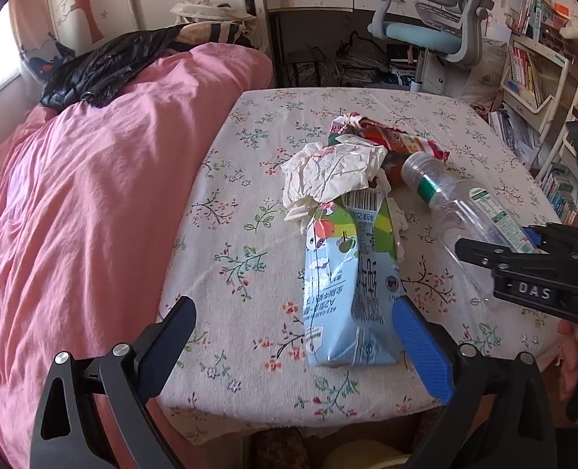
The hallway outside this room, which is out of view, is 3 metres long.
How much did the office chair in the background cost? Can't tell from the photo.
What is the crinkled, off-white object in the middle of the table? Crumpled paper.
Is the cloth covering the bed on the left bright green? No, it's pink.
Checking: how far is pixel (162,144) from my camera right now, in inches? About 10.5 inches from the camera.
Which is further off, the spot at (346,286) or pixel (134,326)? Pixel (134,326) is further.
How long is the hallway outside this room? 3 metres.
